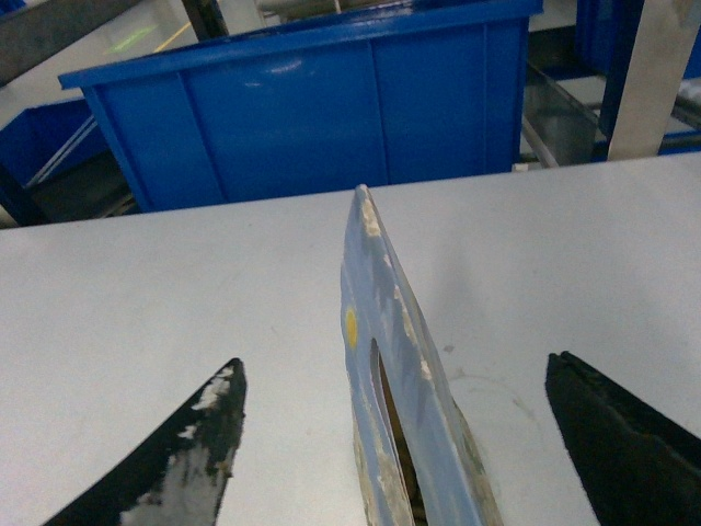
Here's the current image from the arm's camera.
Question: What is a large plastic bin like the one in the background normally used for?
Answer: Storing or carrying things

Question: At what distance from the camera does the surface at (6,193) appear?
Answer: 0.48 m

Question: what is distance of the blue bin at (330,104) to the camera
Answer: 0.43 m

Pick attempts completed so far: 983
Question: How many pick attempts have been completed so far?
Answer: 983 pick attempts have been completed so far.

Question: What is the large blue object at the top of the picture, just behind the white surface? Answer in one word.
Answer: Bin

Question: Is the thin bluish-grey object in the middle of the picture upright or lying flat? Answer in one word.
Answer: Upright

